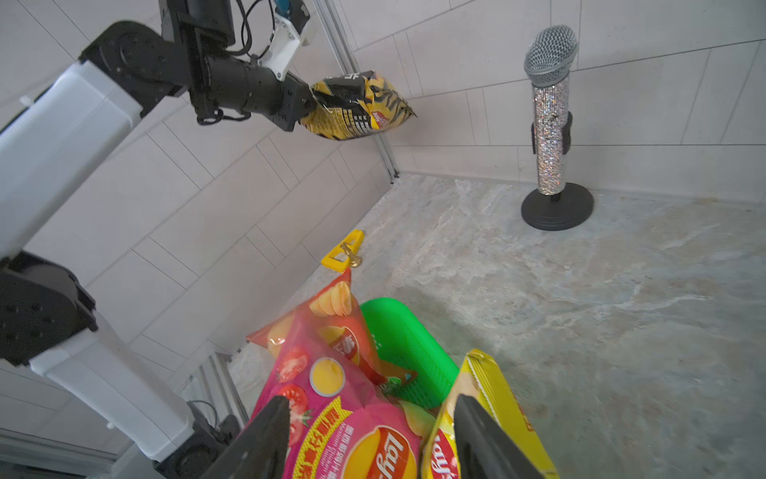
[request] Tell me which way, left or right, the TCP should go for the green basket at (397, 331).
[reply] right
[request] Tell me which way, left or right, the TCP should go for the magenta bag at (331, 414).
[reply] left
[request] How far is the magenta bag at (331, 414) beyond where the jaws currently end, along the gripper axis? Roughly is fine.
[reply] 0.12 meters
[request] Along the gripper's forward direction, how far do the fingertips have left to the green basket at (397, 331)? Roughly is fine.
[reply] 0.27 meters
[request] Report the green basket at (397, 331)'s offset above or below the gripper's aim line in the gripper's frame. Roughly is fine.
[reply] 0.21 meters down
